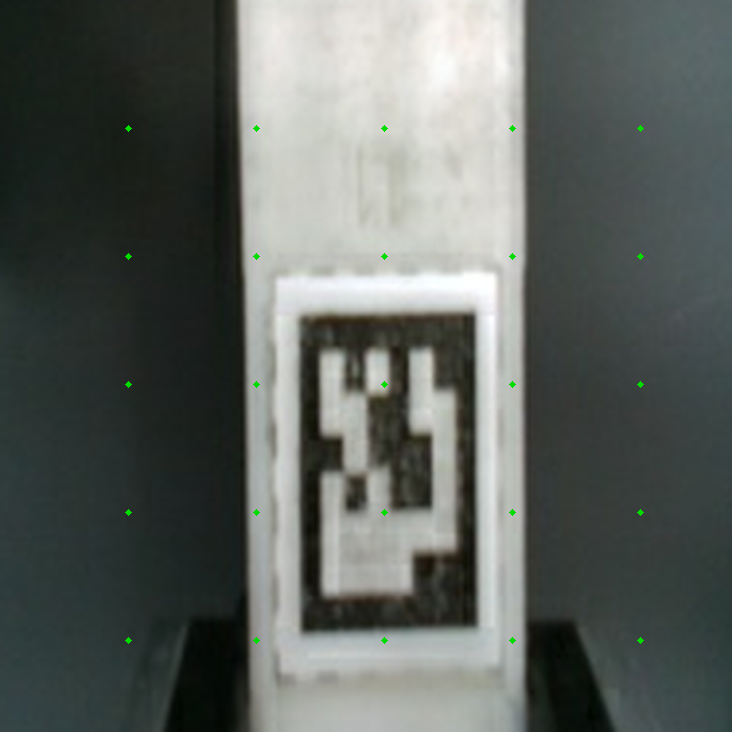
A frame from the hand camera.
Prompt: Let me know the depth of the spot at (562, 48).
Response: around 10.5 centimeters

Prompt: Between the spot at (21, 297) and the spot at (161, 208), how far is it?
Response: around 2.5 centimeters

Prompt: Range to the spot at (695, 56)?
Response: around 10.7 centimeters

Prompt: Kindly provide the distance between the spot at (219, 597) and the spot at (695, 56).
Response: around 9.7 centimeters

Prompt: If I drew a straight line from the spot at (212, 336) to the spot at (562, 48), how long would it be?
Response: around 6.5 centimeters

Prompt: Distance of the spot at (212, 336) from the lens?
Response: around 10.4 centimeters

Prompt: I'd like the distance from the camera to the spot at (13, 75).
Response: around 9.8 centimeters

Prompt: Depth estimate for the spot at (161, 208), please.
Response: around 10.1 centimeters

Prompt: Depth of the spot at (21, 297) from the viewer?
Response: around 10.1 centimeters

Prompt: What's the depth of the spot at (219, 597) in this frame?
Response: around 10.7 centimeters

